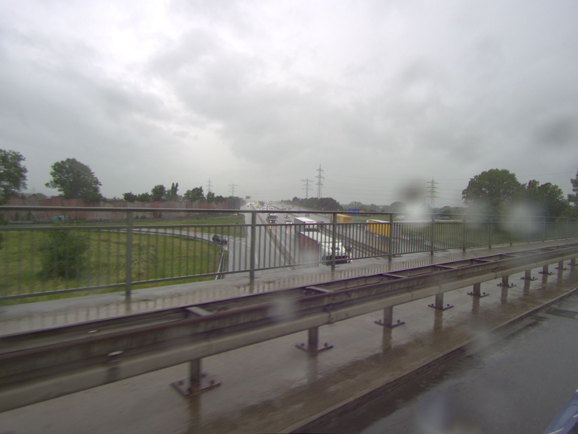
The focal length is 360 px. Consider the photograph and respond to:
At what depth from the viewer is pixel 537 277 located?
7751 mm

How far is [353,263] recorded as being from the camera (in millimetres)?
9079

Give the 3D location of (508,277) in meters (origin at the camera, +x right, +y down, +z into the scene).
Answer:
(4.47, 1.19, 7.19)

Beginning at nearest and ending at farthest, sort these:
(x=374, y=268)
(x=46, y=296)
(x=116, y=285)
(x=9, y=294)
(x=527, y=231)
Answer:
(x=374, y=268), (x=527, y=231), (x=9, y=294), (x=46, y=296), (x=116, y=285)

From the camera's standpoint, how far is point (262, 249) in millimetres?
7350

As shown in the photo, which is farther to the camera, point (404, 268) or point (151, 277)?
point (151, 277)

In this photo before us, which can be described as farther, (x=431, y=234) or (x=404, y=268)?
(x=431, y=234)

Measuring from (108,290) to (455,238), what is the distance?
27277mm

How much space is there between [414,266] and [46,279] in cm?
3343

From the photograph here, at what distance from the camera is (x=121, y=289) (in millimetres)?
31591

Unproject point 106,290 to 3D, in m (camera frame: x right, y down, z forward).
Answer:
(-14.50, 5.61, 29.09)

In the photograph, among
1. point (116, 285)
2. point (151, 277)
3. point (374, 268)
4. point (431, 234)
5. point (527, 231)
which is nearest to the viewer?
point (374, 268)

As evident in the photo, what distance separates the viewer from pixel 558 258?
804 cm

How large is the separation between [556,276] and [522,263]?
2155mm

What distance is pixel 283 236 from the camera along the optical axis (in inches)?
299

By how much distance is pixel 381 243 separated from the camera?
32.4 feet

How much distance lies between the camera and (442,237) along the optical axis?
11993mm

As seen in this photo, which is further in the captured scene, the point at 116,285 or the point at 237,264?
the point at 116,285

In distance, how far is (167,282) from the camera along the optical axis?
3531 cm

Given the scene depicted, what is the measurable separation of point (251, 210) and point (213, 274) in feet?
112

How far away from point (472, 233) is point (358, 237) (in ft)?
21.3

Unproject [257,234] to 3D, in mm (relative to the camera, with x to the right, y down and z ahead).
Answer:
(-630, 353, 7361)

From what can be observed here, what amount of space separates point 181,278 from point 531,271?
34.1 metres
